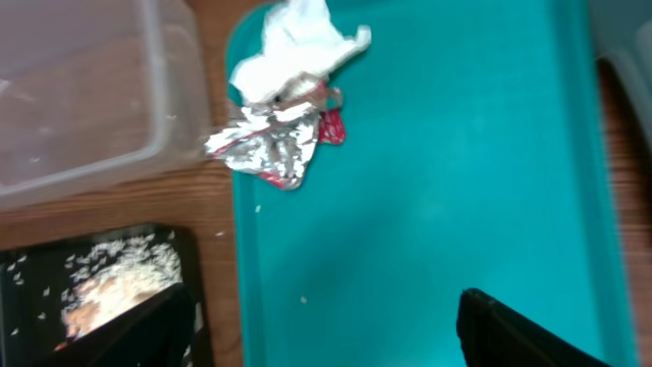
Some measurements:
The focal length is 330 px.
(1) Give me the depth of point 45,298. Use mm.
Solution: 356
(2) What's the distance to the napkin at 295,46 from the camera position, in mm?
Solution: 289
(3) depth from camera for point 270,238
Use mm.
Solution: 308
